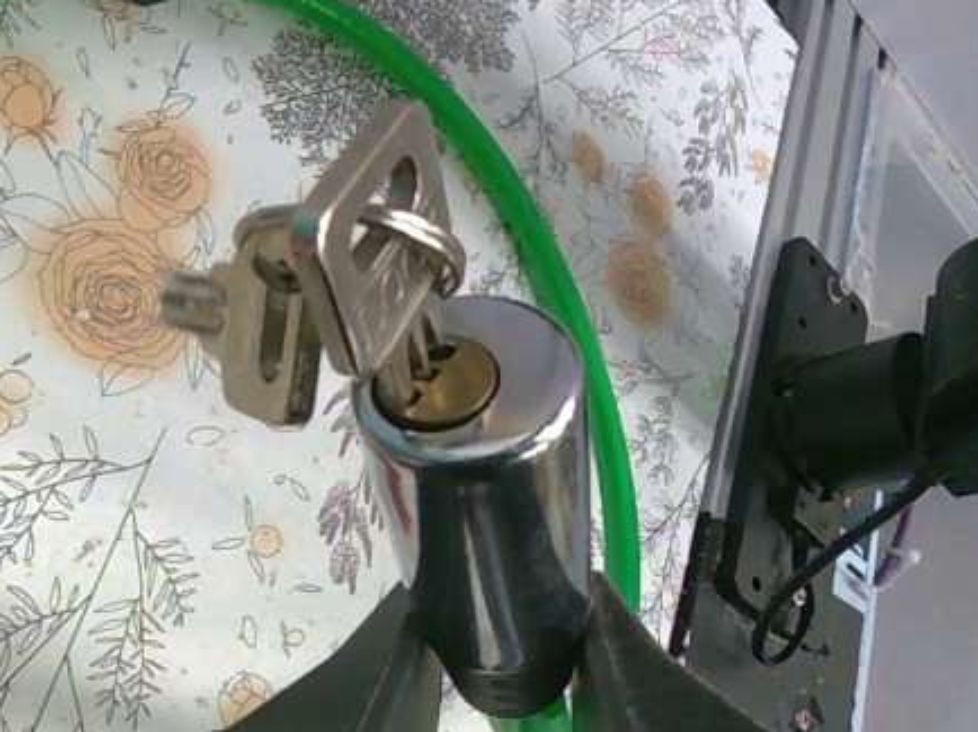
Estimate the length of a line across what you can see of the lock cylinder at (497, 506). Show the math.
Actual size ≈ 2.3 cm
Endpoints: (382, 512), (589, 503)
Apparent size = √((589 − 382)² + (512 − 503)²) = 207 px
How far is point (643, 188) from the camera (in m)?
0.42
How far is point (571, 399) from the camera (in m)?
0.10
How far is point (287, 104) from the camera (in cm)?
30.5
